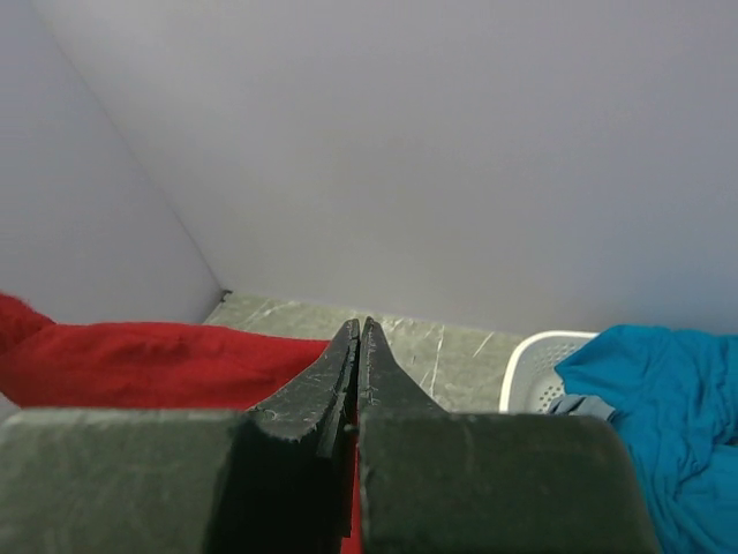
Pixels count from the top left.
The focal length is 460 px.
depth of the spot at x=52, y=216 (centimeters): 77
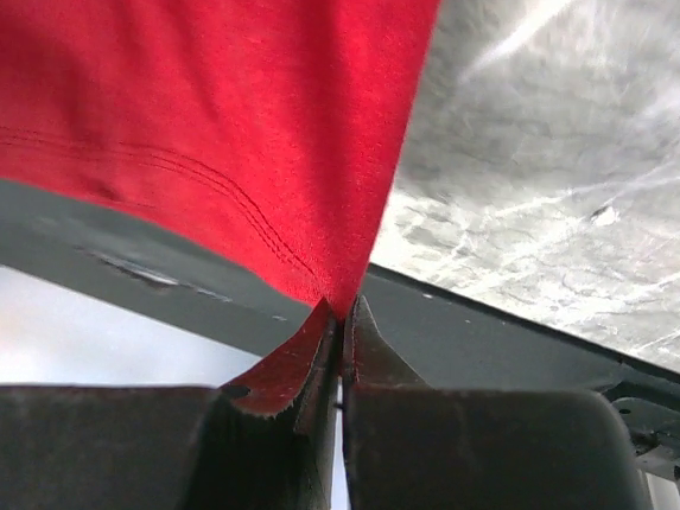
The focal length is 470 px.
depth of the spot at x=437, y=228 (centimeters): 21
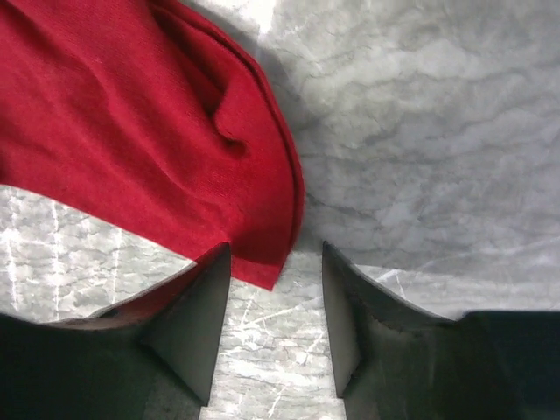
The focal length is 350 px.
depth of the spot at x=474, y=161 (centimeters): 12
